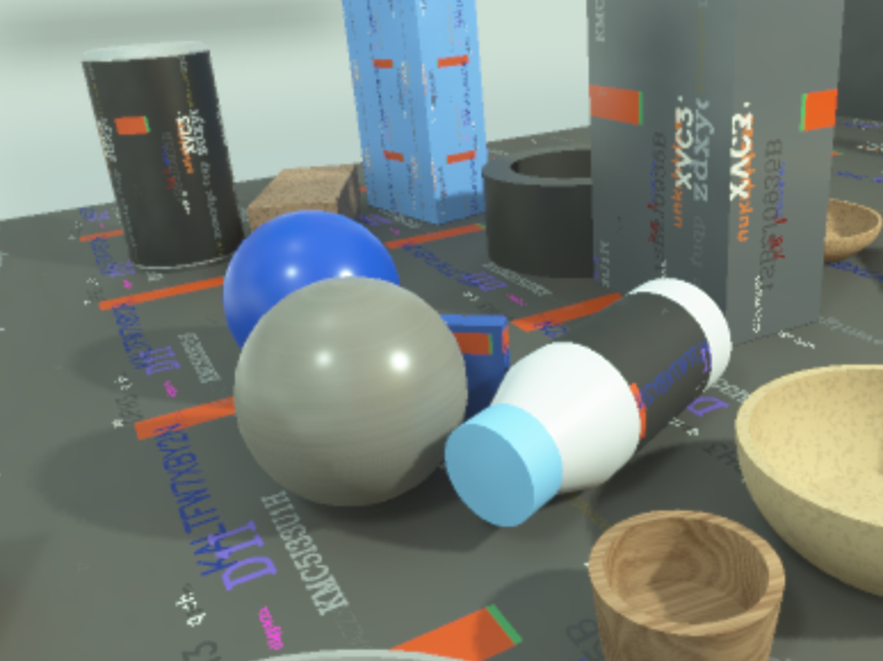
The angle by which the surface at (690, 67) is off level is 90°.
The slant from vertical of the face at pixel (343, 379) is 29°.
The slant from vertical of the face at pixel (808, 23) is 0°.
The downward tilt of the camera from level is 22°.
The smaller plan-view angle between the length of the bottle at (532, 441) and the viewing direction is 44°.
